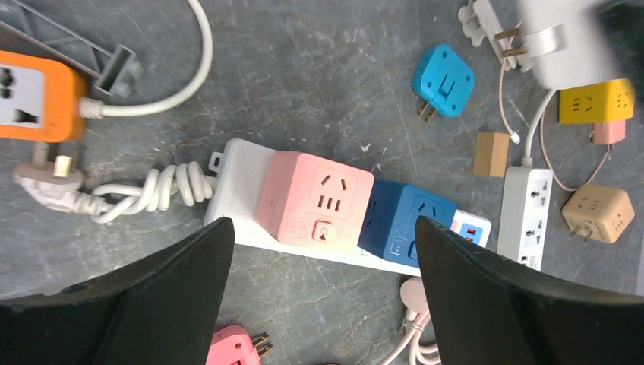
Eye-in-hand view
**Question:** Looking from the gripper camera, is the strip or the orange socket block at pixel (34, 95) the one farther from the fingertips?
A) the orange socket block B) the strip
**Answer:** A) the orange socket block

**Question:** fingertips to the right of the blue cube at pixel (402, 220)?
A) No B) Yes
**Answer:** A) No

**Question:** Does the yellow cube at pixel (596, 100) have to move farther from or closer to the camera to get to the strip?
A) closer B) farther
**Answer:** A) closer

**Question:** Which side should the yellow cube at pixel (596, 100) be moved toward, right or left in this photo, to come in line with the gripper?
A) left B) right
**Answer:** A) left

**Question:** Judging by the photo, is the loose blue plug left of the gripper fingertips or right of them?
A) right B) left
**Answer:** A) right

